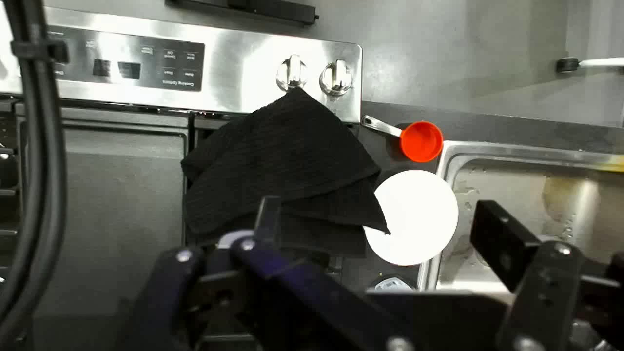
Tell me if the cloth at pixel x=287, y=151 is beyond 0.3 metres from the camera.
yes
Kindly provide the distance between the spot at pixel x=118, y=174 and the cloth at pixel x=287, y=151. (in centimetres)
24.9 centimetres
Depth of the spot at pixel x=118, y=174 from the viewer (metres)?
0.520 metres
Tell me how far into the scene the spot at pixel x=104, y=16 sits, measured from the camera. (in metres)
0.529 metres
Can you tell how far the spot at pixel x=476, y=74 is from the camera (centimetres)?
160.3 centimetres
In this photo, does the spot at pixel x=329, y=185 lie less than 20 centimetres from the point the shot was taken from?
no
